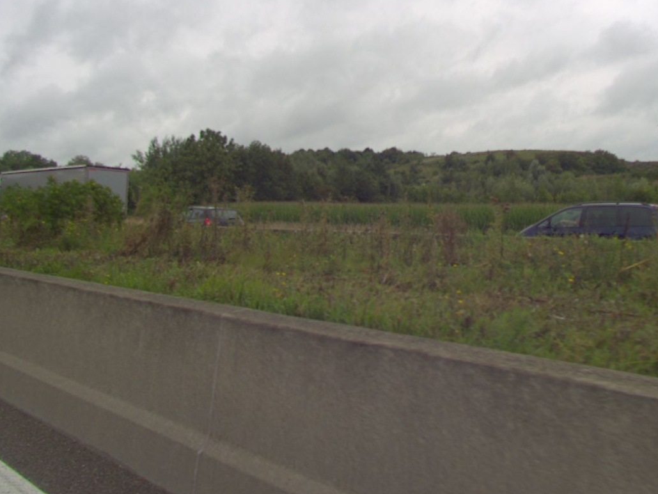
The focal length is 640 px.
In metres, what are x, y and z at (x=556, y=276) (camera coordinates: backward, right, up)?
(-4.64, 1.69, -0.21)

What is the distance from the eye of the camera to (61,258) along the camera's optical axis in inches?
302

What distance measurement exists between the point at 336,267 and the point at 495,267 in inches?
57.7

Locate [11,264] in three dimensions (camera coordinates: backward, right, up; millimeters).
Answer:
(-6688, -3116, -153)

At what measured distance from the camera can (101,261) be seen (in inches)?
281

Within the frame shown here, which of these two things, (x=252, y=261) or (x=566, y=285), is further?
(x=252, y=261)

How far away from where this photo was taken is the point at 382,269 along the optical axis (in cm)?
567

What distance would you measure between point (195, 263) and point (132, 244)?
4.75ft

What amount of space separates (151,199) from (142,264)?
52.9 inches

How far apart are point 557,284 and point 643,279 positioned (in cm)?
72

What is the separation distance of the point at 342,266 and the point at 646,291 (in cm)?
269

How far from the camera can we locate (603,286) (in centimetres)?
426

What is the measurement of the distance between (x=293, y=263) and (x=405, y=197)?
127 cm

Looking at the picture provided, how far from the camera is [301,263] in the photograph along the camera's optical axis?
19.2ft

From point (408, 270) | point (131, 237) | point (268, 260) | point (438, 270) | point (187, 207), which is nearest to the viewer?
point (438, 270)

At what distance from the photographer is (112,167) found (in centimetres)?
3734

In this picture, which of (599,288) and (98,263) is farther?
(98,263)

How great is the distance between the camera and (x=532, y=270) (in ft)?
16.0

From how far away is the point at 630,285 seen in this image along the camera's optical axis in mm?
4433

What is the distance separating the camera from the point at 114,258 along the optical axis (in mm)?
7487

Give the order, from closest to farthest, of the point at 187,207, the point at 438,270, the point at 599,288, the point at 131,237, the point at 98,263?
the point at 599,288 < the point at 438,270 < the point at 98,263 < the point at 187,207 < the point at 131,237

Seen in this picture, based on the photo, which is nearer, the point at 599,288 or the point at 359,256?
the point at 599,288

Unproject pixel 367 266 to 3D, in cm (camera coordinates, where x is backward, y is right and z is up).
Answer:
(-609, 37, -17)
